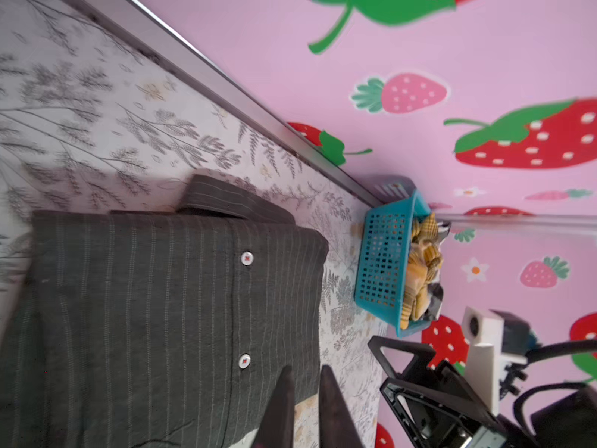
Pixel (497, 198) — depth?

~18.9 in

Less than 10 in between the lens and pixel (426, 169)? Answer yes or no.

no

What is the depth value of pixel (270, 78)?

~9.7 in

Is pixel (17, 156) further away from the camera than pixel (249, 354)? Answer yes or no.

no

